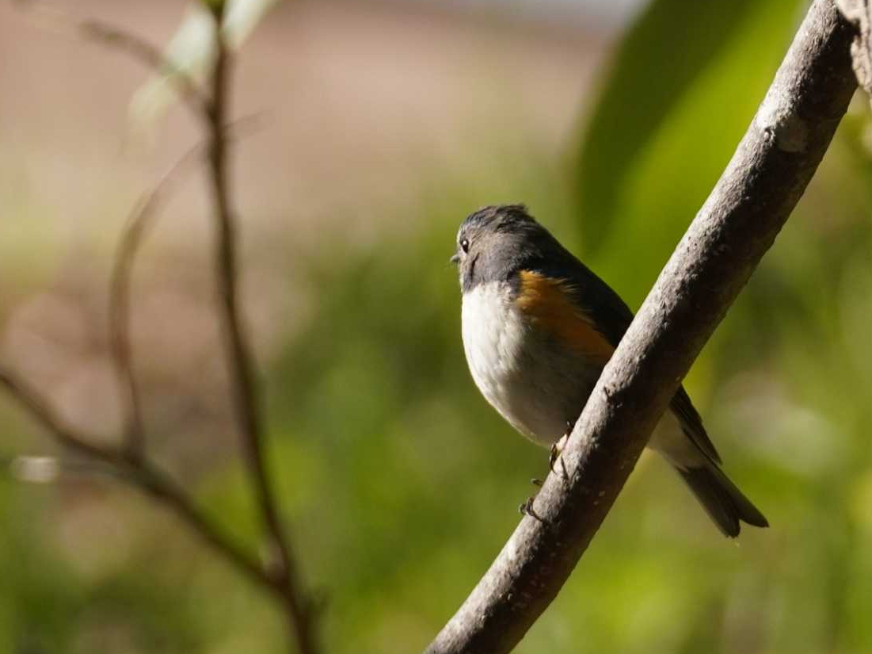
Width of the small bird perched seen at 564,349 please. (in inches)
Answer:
about 2 in
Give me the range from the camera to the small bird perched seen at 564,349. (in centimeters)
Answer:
about 69 cm
